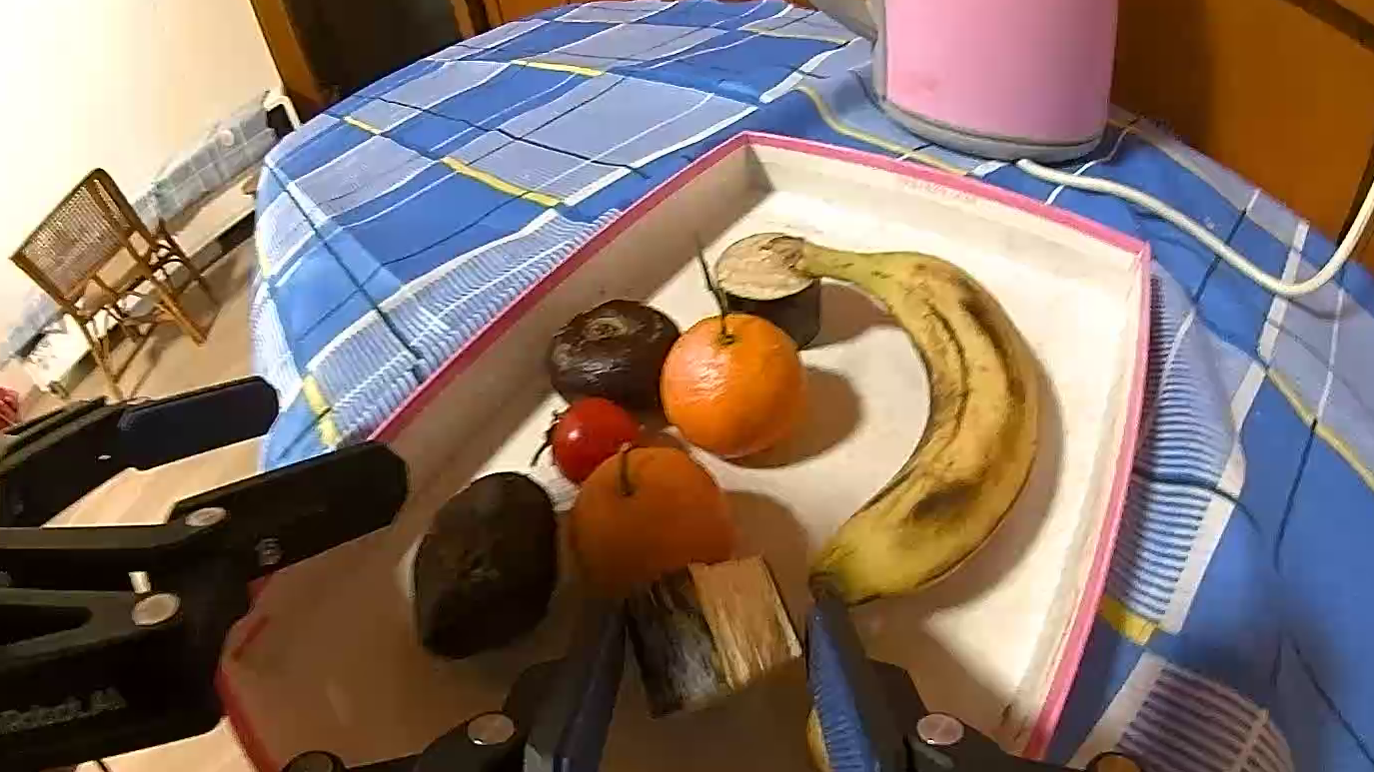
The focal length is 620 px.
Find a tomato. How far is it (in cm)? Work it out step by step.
Location: (595, 436)
Endpoints: (552, 460), (624, 410)
Span in pixels = sqrt((624 - 552)^2 + (460 - 410)^2) = 88 px
Real span ≈ 2.4 cm
Depth = focal length * real span / span in pixels = 620 * 2.4 / 88 = 16.9 cm
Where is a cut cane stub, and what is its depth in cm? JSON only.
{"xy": [772, 287], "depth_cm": 18.6}
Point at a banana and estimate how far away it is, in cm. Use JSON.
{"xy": [967, 411], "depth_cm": 14.5}
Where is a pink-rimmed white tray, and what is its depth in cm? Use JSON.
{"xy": [1107, 511], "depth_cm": 12.4}
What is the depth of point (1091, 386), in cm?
17.7
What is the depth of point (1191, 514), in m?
0.132
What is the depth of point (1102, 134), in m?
0.266
